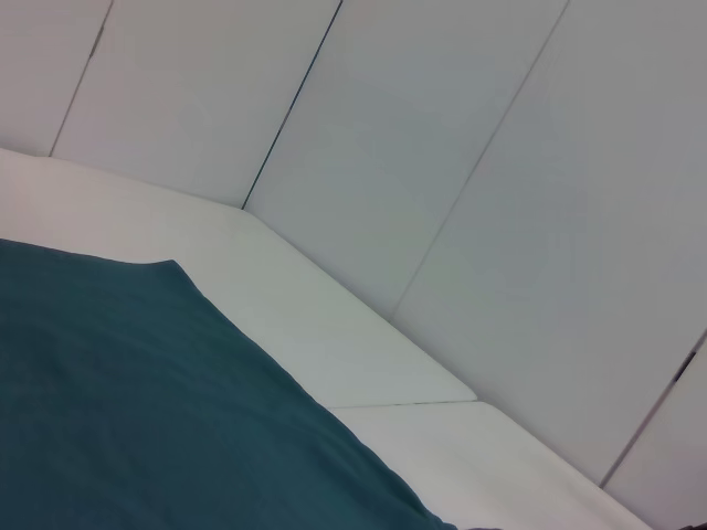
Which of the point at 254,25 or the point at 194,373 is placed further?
the point at 254,25

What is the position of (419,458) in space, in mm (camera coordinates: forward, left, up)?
(652, -70, -183)

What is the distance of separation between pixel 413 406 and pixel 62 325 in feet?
1.30

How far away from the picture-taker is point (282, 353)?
2.354 feet

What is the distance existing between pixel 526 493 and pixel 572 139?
459 millimetres

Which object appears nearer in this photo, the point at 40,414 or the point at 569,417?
the point at 40,414

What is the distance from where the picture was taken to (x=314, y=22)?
1124mm

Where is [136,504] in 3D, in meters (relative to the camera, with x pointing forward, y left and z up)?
(0.400, 0.123, -0.138)

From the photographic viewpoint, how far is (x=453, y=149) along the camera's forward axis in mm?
994

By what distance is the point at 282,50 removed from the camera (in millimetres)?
1111

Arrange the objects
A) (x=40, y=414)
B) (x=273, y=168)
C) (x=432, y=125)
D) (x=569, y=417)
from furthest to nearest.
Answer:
(x=273, y=168) > (x=432, y=125) > (x=569, y=417) > (x=40, y=414)

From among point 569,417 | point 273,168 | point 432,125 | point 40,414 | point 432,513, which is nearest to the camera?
point 40,414

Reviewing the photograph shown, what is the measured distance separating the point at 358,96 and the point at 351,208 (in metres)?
0.18

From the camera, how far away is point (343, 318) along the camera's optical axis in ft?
3.08

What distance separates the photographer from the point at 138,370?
0.54 meters

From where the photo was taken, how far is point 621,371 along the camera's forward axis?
83.3cm

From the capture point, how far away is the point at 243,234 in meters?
1.08

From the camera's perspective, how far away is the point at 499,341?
932 mm

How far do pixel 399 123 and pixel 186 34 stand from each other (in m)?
0.34

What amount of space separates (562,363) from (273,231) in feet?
1.82

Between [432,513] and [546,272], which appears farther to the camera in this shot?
[546,272]

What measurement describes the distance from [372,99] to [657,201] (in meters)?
0.47

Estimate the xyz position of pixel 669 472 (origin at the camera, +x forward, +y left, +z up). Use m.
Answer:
(0.791, -0.377, -0.236)
